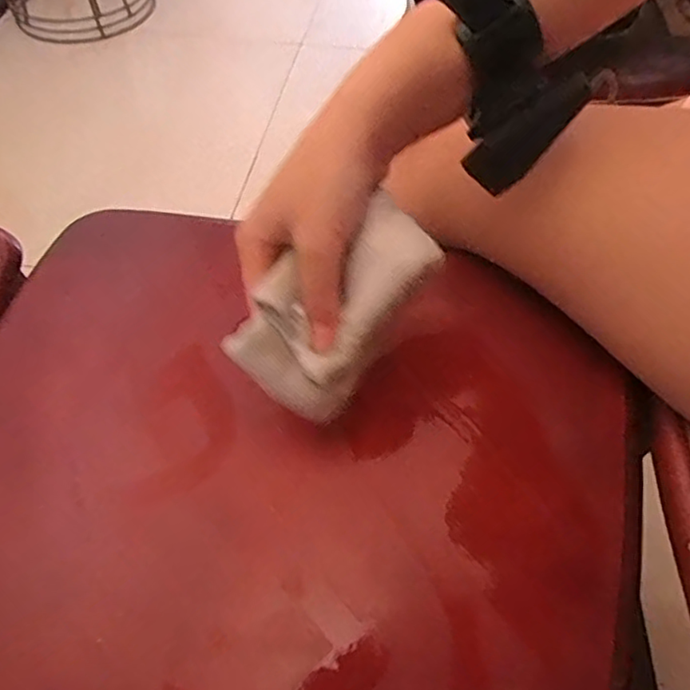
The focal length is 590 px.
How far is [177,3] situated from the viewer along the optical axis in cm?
156.3

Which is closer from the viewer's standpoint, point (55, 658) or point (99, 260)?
point (55, 658)

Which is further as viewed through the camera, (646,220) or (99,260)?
(99,260)

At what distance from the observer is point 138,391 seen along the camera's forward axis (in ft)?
1.249

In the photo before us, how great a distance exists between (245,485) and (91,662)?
117 millimetres

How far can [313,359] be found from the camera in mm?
306

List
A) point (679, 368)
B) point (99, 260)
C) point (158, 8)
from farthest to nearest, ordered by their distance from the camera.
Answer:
point (158, 8)
point (99, 260)
point (679, 368)

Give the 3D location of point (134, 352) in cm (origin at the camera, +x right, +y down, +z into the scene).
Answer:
(-14.3, 0.5, 40.2)

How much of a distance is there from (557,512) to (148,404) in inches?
9.99

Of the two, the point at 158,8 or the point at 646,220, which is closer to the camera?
the point at 646,220

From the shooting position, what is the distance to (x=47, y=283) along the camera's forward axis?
43.6 centimetres

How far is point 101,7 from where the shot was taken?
1426mm

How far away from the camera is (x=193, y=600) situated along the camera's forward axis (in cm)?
32.2

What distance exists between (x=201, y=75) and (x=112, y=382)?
1.413 meters

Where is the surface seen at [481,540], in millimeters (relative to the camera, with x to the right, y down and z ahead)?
(78, 111, 336)

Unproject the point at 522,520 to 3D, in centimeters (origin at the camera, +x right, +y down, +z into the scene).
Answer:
(10.1, 10.0, 33.7)

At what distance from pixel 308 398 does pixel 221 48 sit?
156.7cm

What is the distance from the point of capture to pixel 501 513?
13.45 inches

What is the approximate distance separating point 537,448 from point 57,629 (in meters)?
0.281

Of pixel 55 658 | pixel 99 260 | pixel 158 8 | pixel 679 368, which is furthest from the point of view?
pixel 158 8

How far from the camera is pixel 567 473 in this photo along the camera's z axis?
13.52 inches

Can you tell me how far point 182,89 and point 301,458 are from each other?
4.687 feet

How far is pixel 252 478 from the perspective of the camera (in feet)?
1.154
